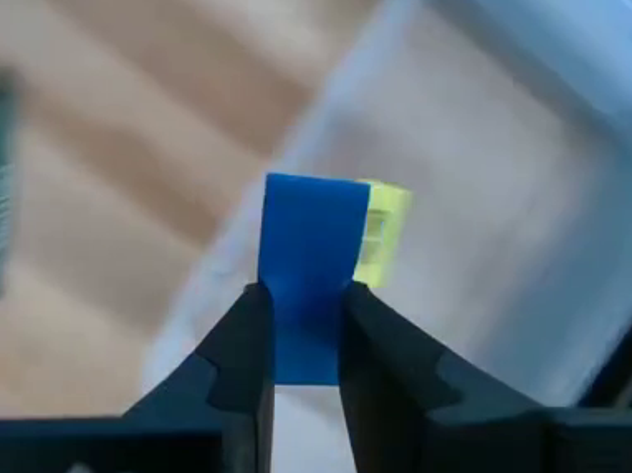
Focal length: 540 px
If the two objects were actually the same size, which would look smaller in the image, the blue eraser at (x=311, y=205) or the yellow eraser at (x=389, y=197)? the yellow eraser
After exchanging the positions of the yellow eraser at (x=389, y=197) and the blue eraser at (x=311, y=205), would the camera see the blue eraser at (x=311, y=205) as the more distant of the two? yes
